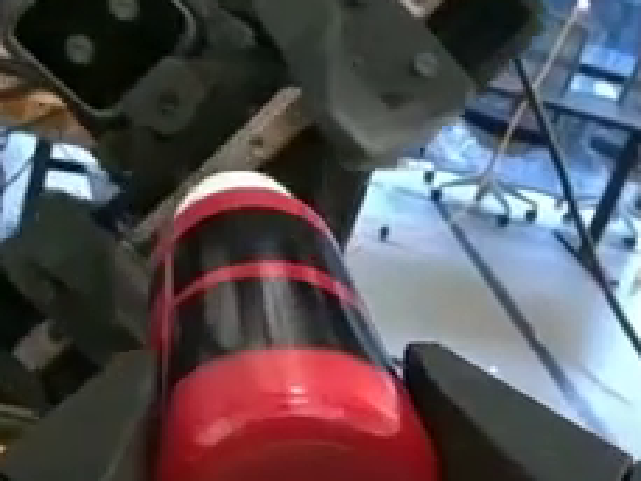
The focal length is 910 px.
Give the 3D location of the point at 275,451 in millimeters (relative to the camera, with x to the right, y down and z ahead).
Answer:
(-4, 20, 86)

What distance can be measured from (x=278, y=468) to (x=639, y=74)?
5.250 m

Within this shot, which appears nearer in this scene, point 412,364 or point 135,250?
point 412,364

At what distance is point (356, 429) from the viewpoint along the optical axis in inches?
3.45

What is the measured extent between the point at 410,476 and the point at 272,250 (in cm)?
4.2

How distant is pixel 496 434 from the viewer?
83 mm

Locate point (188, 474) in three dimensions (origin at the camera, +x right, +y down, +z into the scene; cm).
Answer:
(-1.3, 2.2, 8.5)

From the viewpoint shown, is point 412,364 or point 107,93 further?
point 107,93

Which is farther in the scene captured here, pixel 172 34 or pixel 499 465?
pixel 172 34

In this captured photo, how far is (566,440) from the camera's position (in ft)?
0.268

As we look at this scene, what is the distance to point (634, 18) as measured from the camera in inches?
193.20

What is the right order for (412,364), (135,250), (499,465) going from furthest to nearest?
(135,250) → (412,364) → (499,465)

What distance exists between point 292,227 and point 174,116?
0.437ft

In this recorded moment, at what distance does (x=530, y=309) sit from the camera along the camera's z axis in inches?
158.77

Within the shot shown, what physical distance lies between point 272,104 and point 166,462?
6.83 inches

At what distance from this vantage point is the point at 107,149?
259 millimetres

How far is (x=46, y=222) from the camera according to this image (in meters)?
0.235

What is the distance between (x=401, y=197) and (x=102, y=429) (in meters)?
5.023

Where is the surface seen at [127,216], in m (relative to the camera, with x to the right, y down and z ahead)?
(-0.055, -0.007, 0.256)

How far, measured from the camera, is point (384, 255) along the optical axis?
410.8 centimetres

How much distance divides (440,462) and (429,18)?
0.583 ft

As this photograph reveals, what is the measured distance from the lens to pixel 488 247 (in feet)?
15.365

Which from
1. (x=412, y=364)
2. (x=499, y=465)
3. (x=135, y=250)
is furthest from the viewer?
(x=135, y=250)
